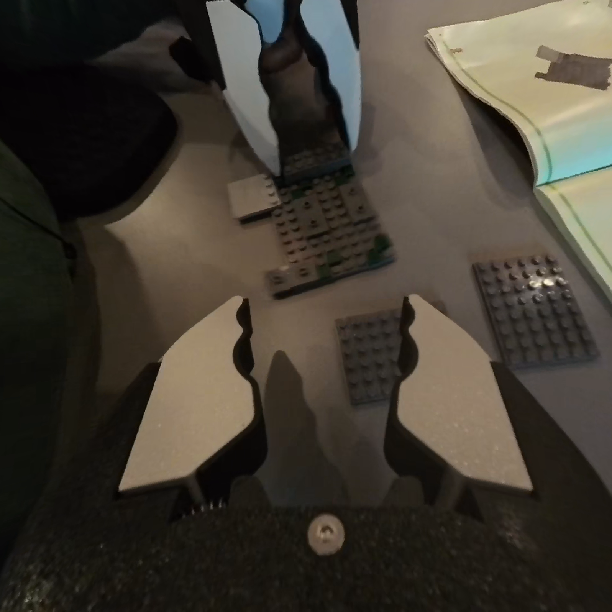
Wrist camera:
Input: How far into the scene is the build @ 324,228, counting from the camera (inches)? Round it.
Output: around 8 inches
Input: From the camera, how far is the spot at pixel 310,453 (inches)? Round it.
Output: around 6 inches
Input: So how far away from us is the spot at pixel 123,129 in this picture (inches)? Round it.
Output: around 10 inches
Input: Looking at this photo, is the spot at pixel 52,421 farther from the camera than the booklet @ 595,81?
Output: no
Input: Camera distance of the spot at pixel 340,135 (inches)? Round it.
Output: around 9 inches
